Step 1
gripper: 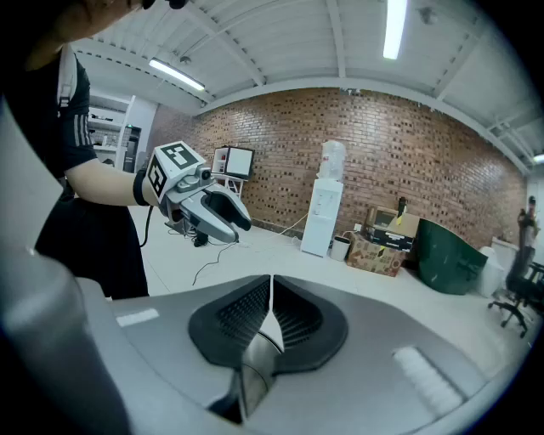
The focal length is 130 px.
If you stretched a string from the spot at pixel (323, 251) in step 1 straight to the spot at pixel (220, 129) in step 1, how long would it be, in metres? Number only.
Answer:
2.92
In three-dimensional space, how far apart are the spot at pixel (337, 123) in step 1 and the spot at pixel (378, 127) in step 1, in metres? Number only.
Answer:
0.57
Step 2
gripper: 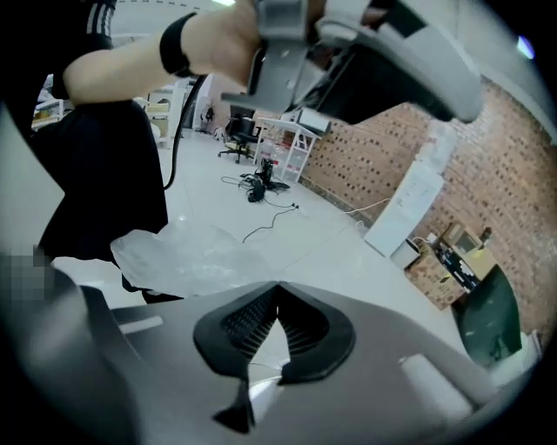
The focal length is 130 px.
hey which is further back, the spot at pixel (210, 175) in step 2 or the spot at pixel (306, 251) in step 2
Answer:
spot at pixel (210, 175) in step 2
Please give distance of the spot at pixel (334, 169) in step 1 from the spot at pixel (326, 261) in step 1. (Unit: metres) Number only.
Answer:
0.99
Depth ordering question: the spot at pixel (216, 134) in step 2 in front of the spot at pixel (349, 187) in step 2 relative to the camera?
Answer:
no
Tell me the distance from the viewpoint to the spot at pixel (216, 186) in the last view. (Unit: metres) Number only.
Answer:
1.09
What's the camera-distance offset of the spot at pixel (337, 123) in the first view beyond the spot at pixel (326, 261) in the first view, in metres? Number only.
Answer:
0.19
